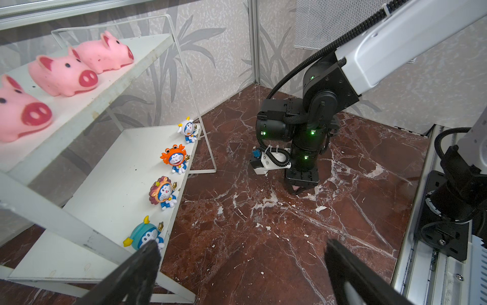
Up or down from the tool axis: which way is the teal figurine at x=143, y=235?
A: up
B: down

B

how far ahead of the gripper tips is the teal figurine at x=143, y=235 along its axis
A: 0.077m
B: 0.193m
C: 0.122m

A

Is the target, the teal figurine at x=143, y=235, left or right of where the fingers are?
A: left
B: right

A

